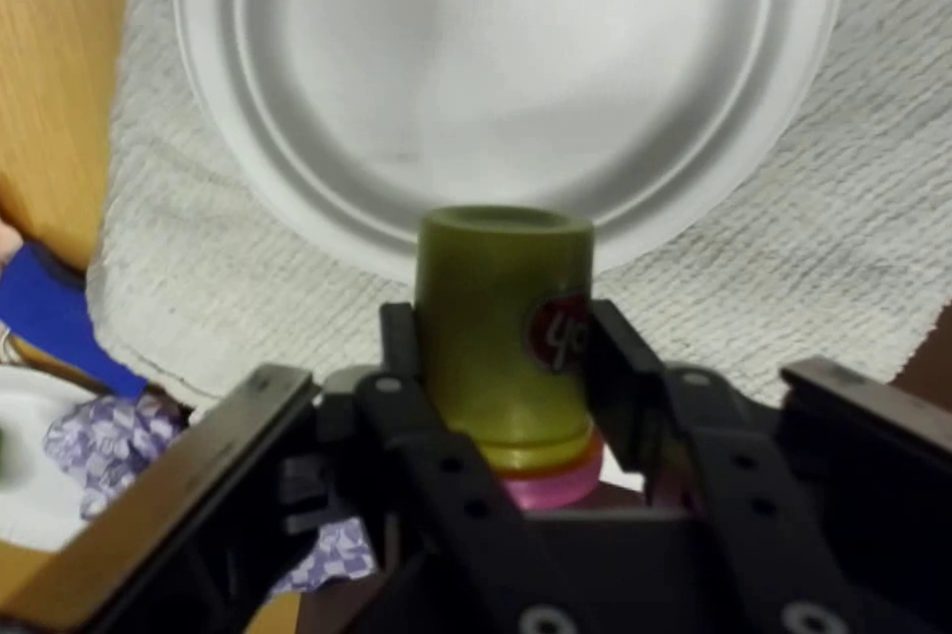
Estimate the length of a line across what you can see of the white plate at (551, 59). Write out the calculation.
Real span ~ 16.9 cm
Edge pixels: (197, 96), (801, 96)
Apparent span = 801 - 197 = 604 px
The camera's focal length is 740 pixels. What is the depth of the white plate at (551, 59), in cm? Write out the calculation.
Distance = focal length * real span / apparent span = 740 * 16.9 / 604 = 20.7 cm
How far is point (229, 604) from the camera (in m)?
0.10
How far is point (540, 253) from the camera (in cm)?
14.9
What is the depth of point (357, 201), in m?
0.23
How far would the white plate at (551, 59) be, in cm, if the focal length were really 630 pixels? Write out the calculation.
Distance = focal length * real span / apparent span = 630 * 16.9 / 604 = 17.6 cm
